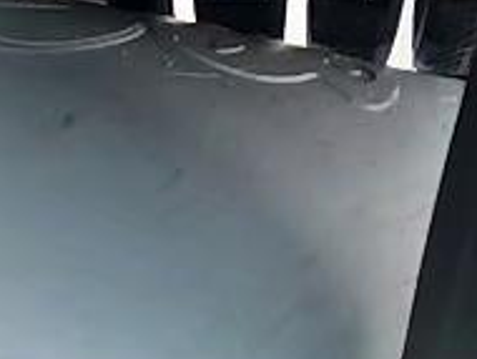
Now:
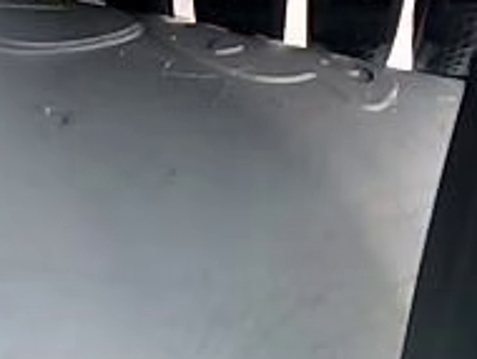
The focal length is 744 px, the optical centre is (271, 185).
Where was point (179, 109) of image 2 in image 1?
moved
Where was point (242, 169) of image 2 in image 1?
moved
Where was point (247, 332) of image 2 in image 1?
moved
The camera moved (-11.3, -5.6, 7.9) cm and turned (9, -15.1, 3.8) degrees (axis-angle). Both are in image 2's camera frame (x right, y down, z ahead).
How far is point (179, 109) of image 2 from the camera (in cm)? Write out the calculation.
Match in image 1: it moved, so can't triangulate
Depth ≈ 8.6 cm
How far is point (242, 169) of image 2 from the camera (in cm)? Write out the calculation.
Match in image 1: it moved, so can't triangulate
Depth ≈ 8.5 cm
